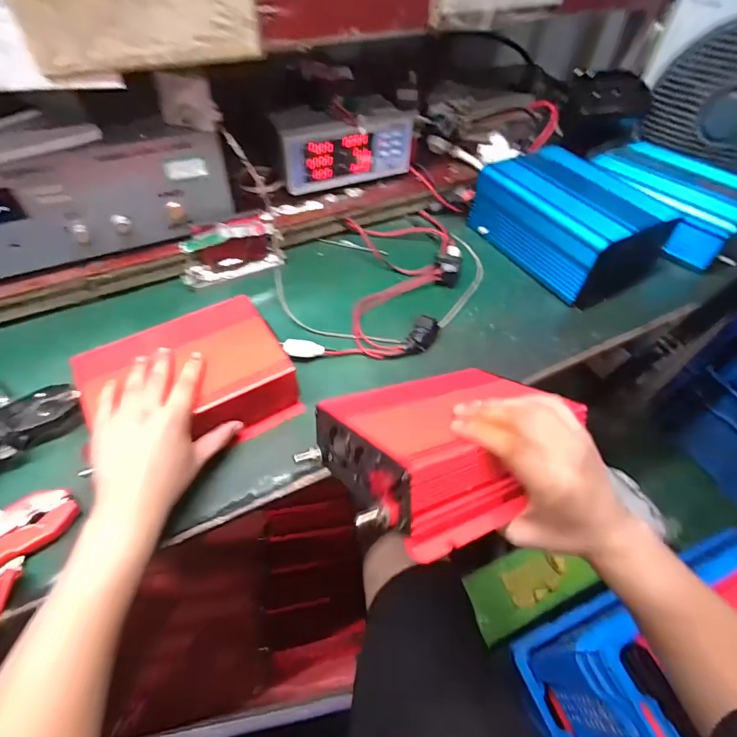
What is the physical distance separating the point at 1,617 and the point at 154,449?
19.4cm

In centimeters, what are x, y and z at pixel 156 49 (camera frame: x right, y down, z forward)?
(-20.7, -31.2, 40.6)

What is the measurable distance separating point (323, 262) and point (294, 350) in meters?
0.21

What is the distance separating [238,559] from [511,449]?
99.2cm

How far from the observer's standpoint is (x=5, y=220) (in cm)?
47.9

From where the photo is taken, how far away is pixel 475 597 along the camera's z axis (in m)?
0.92

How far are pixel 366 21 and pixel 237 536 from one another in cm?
109.4

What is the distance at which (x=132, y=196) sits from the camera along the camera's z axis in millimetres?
529

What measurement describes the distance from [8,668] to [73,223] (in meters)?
0.47

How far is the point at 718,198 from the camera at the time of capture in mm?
648

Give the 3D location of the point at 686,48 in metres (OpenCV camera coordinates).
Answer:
(0.517, -0.520, 0.676)

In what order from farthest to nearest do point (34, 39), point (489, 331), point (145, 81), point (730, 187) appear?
point (730, 187) → point (489, 331) → point (145, 81) → point (34, 39)

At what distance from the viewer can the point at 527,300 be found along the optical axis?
684 mm

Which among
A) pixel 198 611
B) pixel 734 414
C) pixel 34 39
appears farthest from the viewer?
pixel 734 414

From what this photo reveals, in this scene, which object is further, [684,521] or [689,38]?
[684,521]

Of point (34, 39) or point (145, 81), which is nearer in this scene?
point (34, 39)

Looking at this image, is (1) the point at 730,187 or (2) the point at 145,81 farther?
(1) the point at 730,187

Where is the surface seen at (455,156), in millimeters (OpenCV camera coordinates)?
(159, -384, 755)

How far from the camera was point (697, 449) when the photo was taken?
1253 millimetres

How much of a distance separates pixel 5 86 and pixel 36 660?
488 mm

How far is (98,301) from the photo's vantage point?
0.59 meters

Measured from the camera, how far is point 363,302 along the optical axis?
60.3 cm

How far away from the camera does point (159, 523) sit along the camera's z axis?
36.4cm
